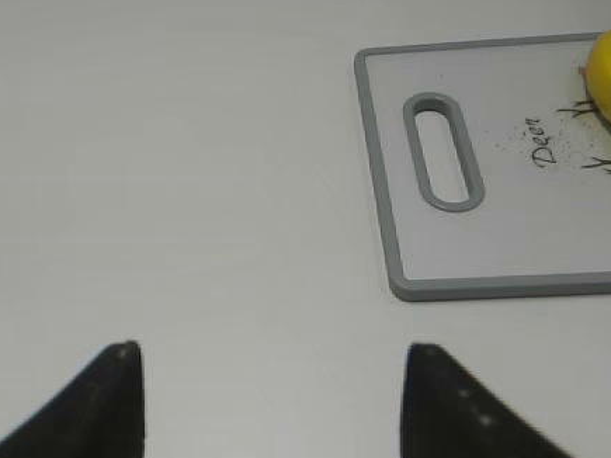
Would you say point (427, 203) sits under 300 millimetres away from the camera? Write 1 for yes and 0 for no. 0
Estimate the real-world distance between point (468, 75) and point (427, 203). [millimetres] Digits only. 131
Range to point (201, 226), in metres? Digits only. 0.436
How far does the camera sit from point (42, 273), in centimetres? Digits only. 41.6
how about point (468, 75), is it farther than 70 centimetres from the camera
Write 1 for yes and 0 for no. 0
